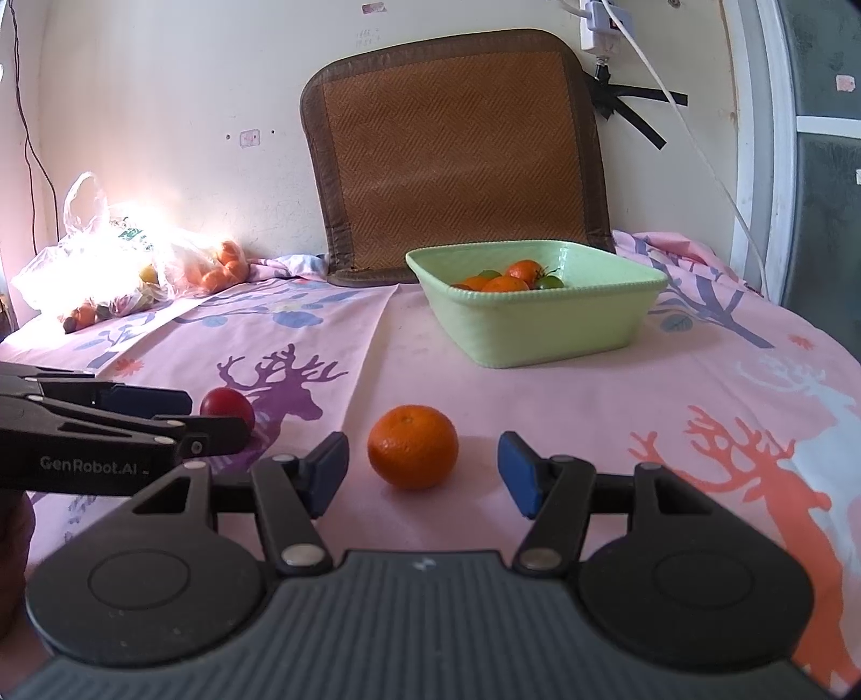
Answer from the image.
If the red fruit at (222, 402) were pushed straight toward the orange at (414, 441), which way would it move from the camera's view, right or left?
right

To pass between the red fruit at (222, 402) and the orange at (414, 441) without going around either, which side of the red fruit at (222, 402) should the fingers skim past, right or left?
right

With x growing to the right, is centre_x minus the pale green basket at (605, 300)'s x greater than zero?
no

